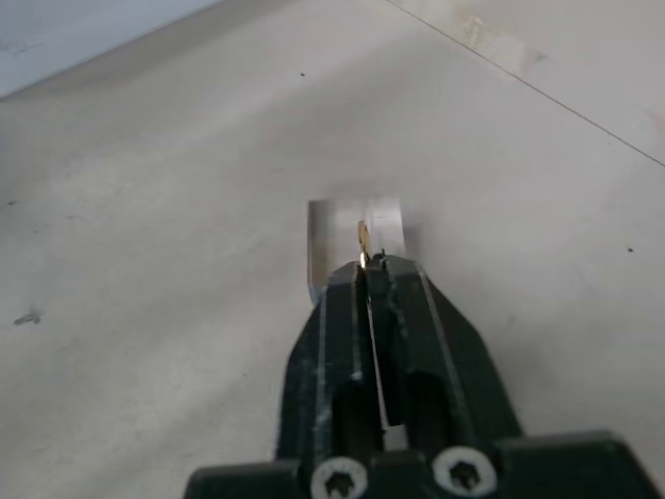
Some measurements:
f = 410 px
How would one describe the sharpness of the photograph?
The photograph is somewhat soft and lacks crisp detail.
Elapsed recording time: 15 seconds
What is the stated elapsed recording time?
15 seconds
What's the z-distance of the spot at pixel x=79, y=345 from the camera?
About 11.8cm
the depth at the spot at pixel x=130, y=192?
About 14.6cm
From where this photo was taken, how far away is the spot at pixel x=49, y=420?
About 10.8cm
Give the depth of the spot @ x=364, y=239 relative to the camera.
About 12.3cm
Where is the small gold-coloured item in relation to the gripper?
The small gold-coloured item is at the tips of the gripper's fingers.
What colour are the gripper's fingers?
The gripper's fingers are black.
